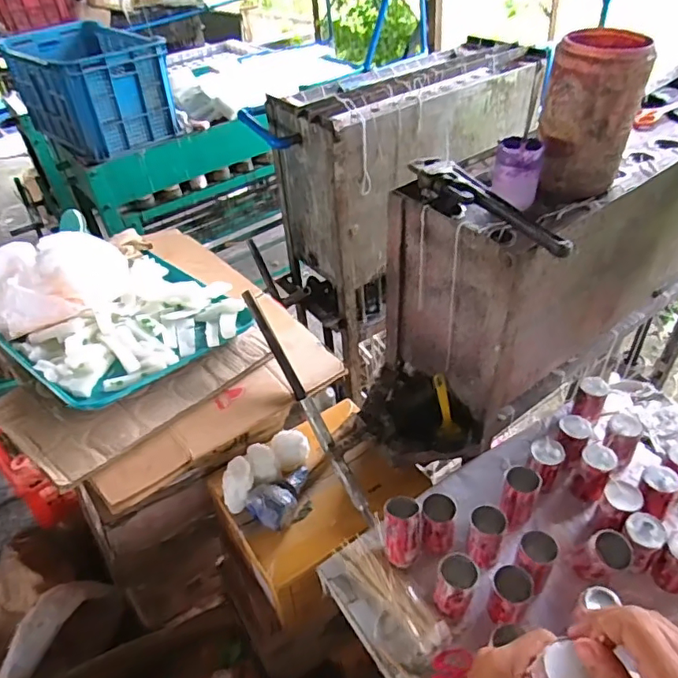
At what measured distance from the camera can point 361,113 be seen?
1.258 metres

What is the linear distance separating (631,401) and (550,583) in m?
0.569

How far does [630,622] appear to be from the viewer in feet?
1.172

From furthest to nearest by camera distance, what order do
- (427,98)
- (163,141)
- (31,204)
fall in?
(31,204), (163,141), (427,98)

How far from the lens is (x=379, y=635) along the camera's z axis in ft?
2.502

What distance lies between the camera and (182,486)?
1002 mm

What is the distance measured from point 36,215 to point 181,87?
96.3 cm

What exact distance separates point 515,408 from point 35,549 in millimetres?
1249

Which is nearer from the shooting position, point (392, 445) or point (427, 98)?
point (392, 445)

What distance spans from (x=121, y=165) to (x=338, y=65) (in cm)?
100.3

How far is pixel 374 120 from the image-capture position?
1.252 metres

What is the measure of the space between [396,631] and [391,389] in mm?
428

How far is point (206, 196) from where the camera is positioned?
1902mm

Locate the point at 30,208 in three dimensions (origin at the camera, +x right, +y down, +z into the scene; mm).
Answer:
(-1372, -580, 2390)

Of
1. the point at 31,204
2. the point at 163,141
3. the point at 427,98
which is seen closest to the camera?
the point at 427,98

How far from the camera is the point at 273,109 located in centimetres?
136.4

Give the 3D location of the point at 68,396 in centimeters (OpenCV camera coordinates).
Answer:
(-38.7, 8.2, 76.8)

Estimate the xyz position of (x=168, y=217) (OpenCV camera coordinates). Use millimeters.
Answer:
(-599, -427, 1887)

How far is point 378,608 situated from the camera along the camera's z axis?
2.575 ft

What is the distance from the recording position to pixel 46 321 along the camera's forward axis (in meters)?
0.850

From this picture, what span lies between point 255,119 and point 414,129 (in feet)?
1.329

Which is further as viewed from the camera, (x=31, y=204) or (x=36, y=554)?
(x=31, y=204)
